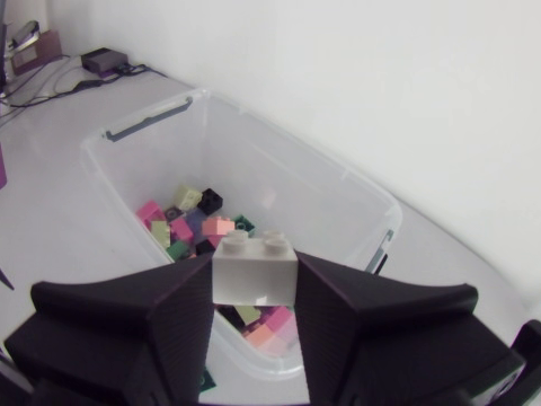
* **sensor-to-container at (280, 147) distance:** 11 inches.
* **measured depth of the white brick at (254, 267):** 4 inches.
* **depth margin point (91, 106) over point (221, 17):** 3 inches.
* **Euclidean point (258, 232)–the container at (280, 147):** 6 inches.
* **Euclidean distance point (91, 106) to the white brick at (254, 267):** 29 inches.
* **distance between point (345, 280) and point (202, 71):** 27 inches.
